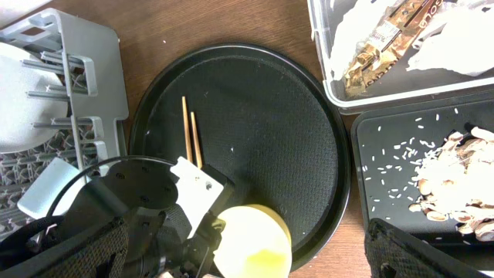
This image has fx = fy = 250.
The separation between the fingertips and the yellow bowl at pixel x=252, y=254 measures 308 millimetres.
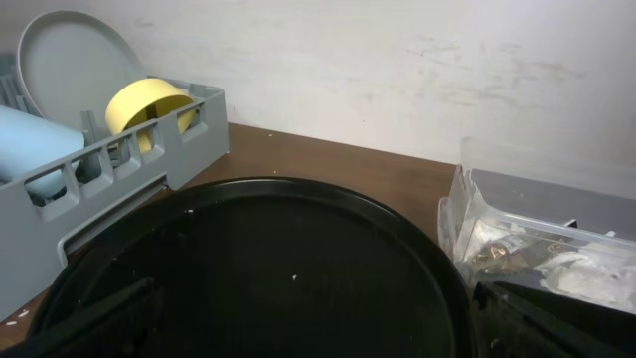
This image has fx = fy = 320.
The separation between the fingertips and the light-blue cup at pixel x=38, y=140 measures 348 millimetres.
